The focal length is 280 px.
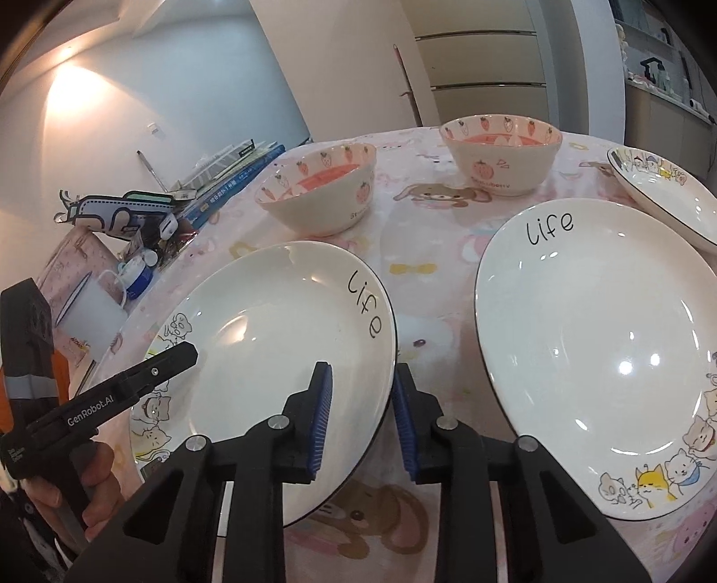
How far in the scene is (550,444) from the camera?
78 millimetres

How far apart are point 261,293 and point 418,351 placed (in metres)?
0.132

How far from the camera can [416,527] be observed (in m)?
0.088

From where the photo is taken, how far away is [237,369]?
0.175 meters

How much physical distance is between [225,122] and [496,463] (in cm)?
322.2

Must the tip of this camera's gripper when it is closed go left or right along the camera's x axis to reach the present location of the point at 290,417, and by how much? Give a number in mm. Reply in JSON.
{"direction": "left", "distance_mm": 22}

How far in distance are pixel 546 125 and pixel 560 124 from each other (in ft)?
5.331

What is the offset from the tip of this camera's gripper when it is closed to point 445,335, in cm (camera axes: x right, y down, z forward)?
(4.8, -1.6, 1.7)

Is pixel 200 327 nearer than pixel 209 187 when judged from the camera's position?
Yes

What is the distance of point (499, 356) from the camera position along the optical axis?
102mm

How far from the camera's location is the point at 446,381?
130 millimetres

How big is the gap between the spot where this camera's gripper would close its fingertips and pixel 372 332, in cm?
2.5

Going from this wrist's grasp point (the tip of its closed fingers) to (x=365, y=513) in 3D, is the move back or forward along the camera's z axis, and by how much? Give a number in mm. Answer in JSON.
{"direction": "back", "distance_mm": 31}

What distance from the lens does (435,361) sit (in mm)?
138

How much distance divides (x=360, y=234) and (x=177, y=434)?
22.1 centimetres

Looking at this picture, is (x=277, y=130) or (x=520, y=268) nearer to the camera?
(x=520, y=268)

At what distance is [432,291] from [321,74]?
1828mm

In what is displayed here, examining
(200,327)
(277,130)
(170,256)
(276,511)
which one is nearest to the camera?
(276,511)

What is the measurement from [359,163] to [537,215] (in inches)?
7.25

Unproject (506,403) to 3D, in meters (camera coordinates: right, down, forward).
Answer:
(0.054, 0.038, 0.084)

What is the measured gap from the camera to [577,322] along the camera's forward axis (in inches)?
4.61

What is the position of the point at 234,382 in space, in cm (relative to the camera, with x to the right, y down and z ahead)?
(-8.3, 5.6, 16.8)

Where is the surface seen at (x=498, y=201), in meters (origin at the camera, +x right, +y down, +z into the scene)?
(0.129, -0.090, 0.216)

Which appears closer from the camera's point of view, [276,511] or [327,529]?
[276,511]

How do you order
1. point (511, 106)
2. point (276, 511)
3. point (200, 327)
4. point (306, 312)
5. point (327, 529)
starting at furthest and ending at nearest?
1. point (511, 106)
2. point (200, 327)
3. point (306, 312)
4. point (327, 529)
5. point (276, 511)

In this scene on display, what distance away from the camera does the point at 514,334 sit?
0.383 feet

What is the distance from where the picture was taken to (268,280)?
0.689 feet
